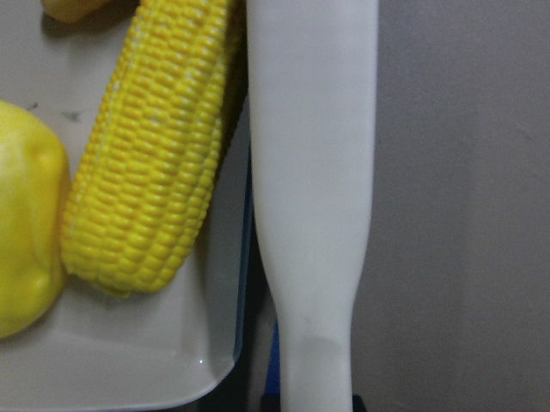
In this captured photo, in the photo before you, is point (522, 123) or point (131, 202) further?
point (522, 123)

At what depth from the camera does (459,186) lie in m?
0.198

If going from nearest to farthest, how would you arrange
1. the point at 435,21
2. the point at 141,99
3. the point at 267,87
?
the point at 267,87, the point at 141,99, the point at 435,21

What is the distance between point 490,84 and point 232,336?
17.7cm

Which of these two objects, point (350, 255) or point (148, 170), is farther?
point (148, 170)

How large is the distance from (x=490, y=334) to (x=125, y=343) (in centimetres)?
18.9

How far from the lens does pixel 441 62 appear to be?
0.190m

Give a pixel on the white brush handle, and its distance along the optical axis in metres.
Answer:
(313, 172), 0.120 metres

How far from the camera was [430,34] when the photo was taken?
0.617ft

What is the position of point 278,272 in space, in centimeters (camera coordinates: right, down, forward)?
(0.1, 2.2, 12.6)

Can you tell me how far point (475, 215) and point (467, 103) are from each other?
56 mm

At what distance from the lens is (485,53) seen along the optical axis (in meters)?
0.191

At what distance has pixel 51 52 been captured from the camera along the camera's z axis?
179 millimetres

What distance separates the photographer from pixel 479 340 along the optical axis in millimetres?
210

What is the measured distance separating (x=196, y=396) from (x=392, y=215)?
0.431ft

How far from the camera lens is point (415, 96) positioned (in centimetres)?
19.1

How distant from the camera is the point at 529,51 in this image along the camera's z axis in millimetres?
192

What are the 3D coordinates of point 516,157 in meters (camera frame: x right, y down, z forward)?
(0.121, -0.024, 0.199)
